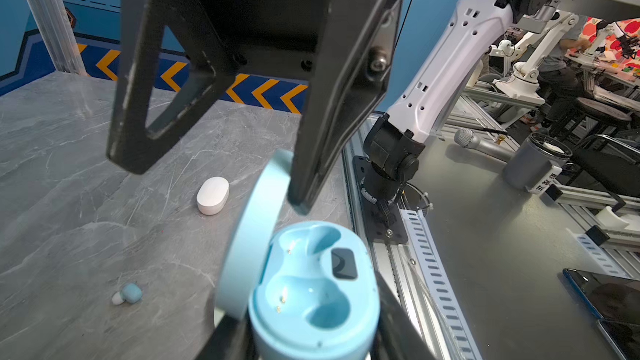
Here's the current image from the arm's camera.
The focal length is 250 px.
Query: Looking at this frame, how far are the fingertips from the white oval case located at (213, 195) (m)?
Result: 0.327 meters from the fingertips.
